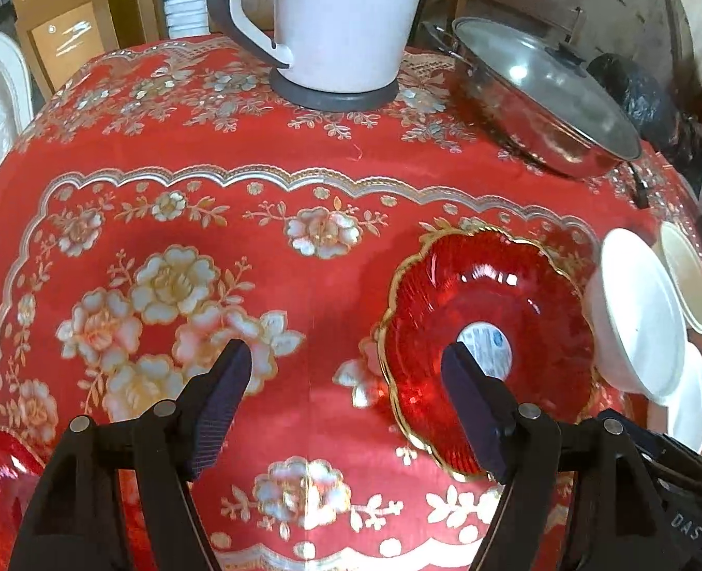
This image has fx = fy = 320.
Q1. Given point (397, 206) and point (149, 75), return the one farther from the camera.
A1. point (149, 75)

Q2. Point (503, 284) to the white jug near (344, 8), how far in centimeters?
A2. about 24.3 centimeters

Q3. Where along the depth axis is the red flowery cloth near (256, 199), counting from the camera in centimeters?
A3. about 21.7 centimeters

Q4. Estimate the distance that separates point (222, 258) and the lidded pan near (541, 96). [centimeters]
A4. about 42.6 centimeters

